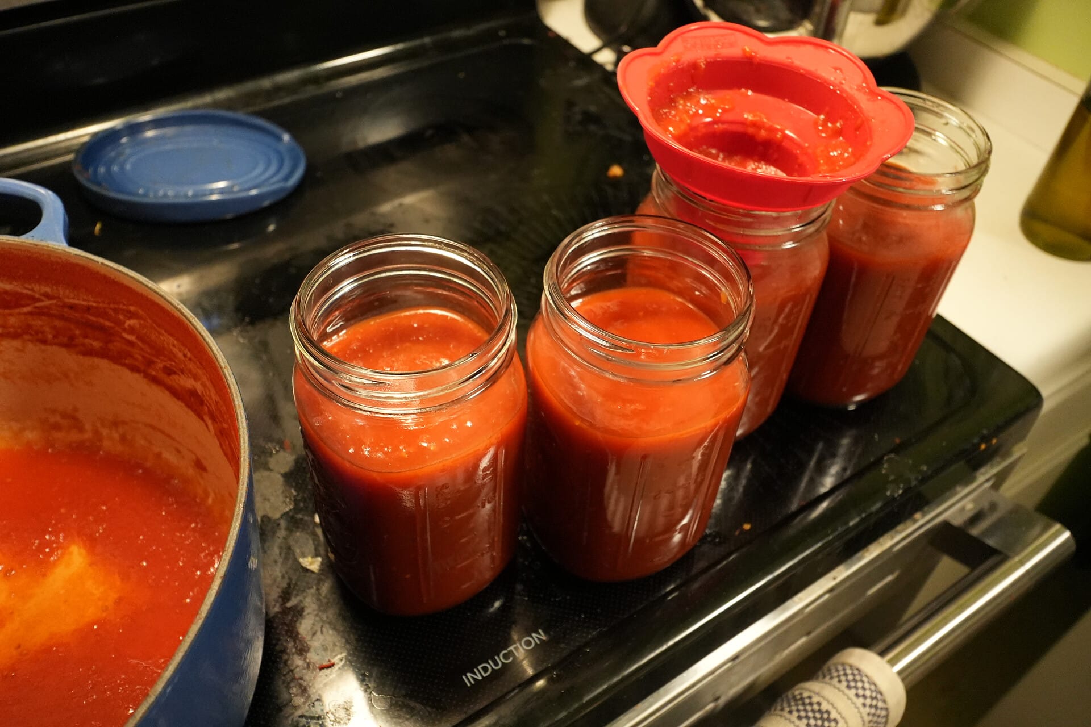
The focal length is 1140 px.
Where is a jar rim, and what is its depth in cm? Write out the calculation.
Pixel: (403, 377)
Edge pixels: (289, 321), (516, 316)
Apparent size = sqrt((516 - 289)**2 + (321 - 316)**2) = 227 px
Real size ~ 8.7 cm
Depth = focal length * real size / apparent size = 1140 * 8.7 / 227 = 43.7 cm
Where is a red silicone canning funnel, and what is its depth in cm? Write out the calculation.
Pixel: (762, 116)
Edge pixels: (617, 83), (906, 142)
Apparent size = sqrt((906 - 617)**2 + (142 - 83)**2) = 295 px
Real size ~ 12.8 cm
Depth = focal length * real size / apparent size = 1140 * 12.8 / 295 = 49.5 cm
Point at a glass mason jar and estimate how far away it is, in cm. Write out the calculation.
Pixel: (411, 417)
Edge pixels: (395, 234), (428, 610)
Apparent size = sqrt((428 - 395)**2 + (610 - 234)**2) = 377 px
Real size ~ 15.3 cm
Depth = focal length * real size / apparent size = 1140 * 15.3 / 377 = 46.3 cm
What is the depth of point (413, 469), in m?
0.432
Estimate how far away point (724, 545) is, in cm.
53.9
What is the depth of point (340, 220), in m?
0.705
